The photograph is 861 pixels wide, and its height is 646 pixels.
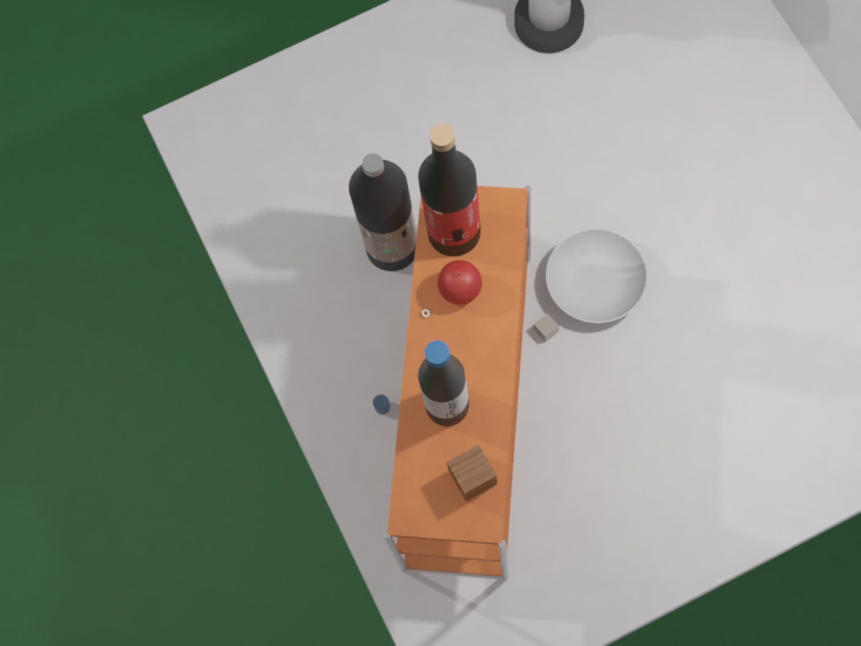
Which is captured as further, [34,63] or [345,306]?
[34,63]

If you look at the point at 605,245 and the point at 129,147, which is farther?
the point at 129,147

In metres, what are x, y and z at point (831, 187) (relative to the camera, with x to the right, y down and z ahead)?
(0.654, -0.220, 2.252)

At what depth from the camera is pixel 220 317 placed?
2.977 m

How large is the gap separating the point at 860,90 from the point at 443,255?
0.770m

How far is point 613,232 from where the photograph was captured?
86.98 inches

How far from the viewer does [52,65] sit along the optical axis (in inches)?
126.57

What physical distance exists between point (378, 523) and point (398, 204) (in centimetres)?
48.8

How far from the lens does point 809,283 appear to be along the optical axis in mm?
2200

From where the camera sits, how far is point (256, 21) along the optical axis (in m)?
3.219

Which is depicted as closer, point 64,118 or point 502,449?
point 502,449

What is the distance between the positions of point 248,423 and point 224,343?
0.187m

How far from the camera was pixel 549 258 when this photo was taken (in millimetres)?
2201

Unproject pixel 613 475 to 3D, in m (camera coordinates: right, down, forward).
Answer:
(0.281, 0.233, 2.117)

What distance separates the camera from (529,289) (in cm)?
222.8

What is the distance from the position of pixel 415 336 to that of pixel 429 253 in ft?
0.417

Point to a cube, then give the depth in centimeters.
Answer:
[546, 327], 217.5 centimeters

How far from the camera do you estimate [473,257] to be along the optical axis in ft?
6.426
